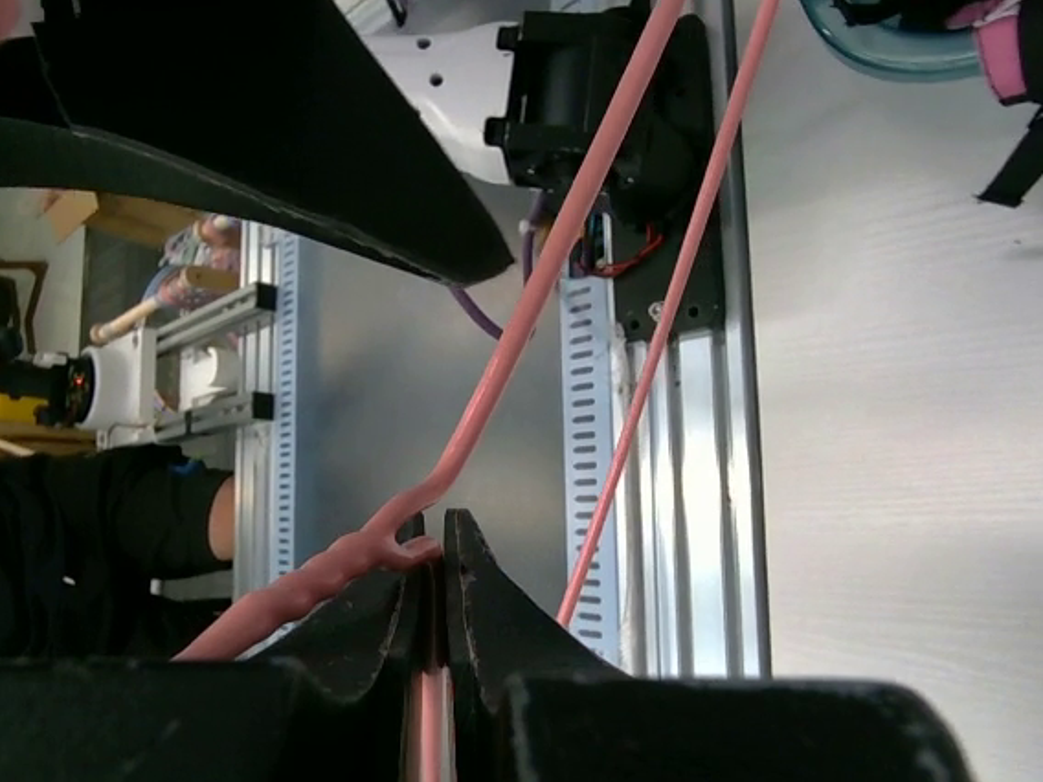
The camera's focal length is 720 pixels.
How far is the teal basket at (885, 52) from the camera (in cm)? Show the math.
Real size ≈ 7.2 cm
Opposite edges: (812, 24), (979, 69)
Apparent size = √((979 - 812)² + (69 - 24)²) = 173 px
Distance = focal length · real size / apparent size = 720 · 7.2 / 173 = 30.0 cm
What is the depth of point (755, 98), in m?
0.41
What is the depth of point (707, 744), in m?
0.03
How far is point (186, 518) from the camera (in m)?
0.88
